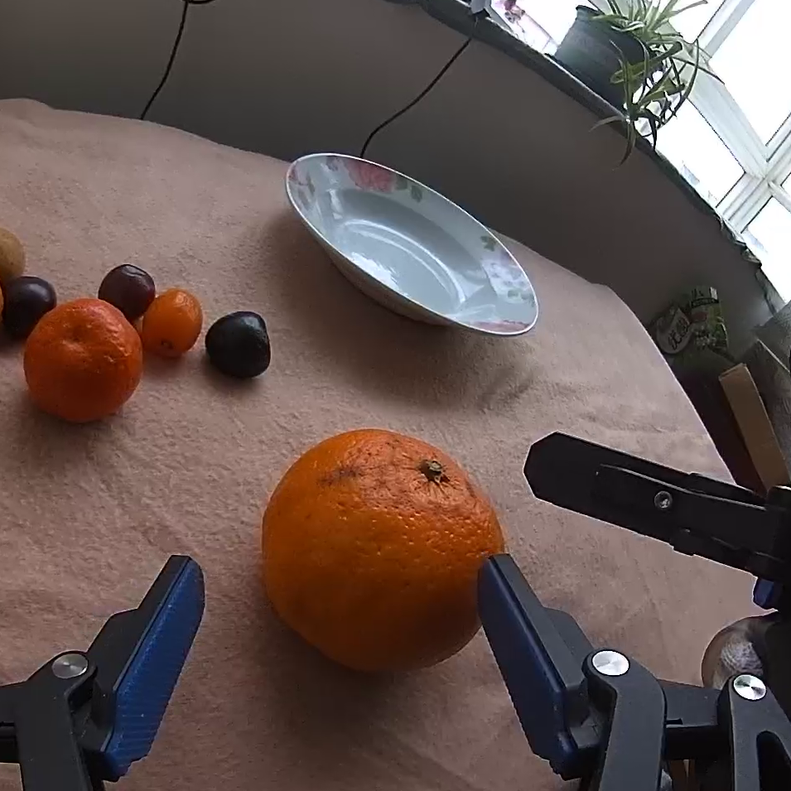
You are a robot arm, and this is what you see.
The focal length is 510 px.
Query: In camera terms, the target is the flowered plate located at [499, 270]: what left/right, up/down and forward/back move should the blackish wrinkled fruit located at [238, 344] make to get there? A rough figure will do.
Result: right by 15 cm, then up by 8 cm, then forward by 14 cm
Query: hey, quick one: which side does the bigger mandarin need to scoot toward to be centred horizontally in the picture?
Result: right
Query: In image coordinates, is the tiny orange fruit located at [171, 321] located right or left of the flowered plate located at [499, 270]?
Result: left
Query: State whether the blackish wrinkled fruit located at [238, 344] lies to the right or left of the big orange located at [378, 543] as seen in the image.
Result: left
